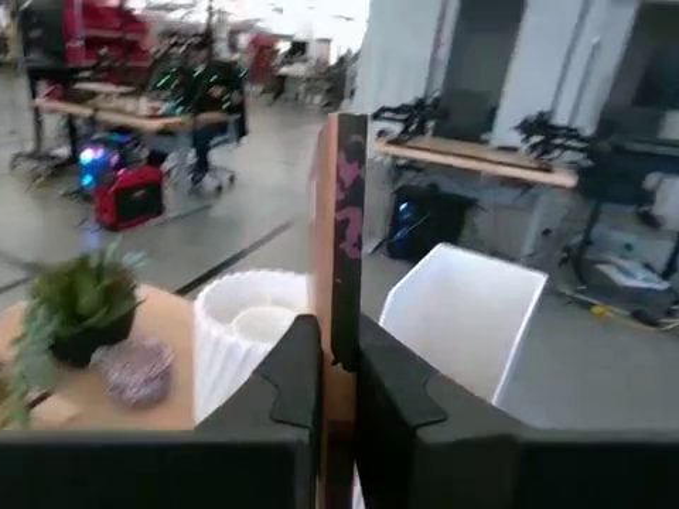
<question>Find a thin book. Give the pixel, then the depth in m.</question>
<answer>(340,242), 0.08 meters</answer>
